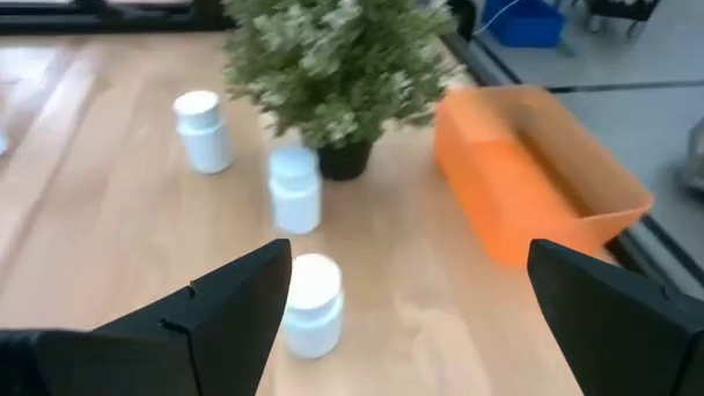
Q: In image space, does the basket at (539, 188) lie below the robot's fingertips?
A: No.
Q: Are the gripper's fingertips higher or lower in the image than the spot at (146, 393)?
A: Higher.
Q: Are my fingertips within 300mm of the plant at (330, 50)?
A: Yes.
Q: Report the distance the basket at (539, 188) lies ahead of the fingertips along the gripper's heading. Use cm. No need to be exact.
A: 27cm.
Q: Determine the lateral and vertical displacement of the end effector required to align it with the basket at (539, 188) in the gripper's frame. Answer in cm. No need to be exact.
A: Right 16cm and down 8cm.
